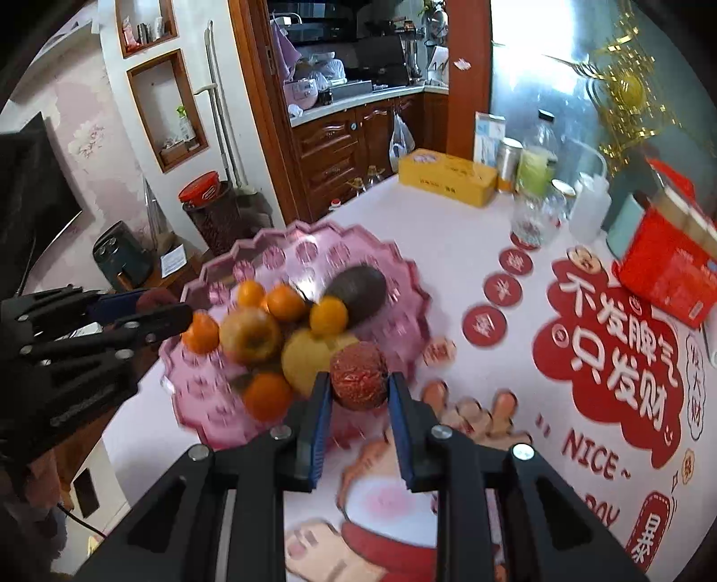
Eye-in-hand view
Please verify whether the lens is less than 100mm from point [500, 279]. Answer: no
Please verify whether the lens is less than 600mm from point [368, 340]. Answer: yes
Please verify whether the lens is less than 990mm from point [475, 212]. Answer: yes
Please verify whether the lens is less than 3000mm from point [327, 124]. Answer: yes
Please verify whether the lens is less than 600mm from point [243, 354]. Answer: yes
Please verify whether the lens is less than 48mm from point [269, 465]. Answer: no
